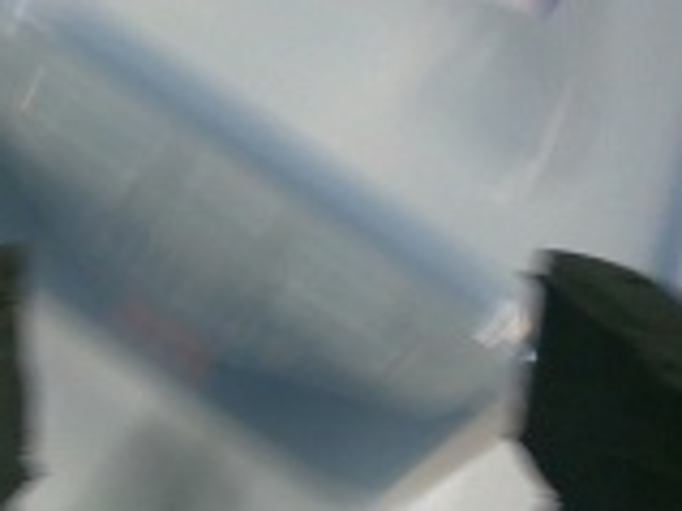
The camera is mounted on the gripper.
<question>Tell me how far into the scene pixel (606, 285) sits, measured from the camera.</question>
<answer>roughly 10.2 cm</answer>
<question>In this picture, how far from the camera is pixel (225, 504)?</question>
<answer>roughly 17.1 cm</answer>
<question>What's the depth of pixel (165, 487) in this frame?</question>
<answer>roughly 16.8 cm</answer>
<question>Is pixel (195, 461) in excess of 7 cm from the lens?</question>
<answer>yes</answer>
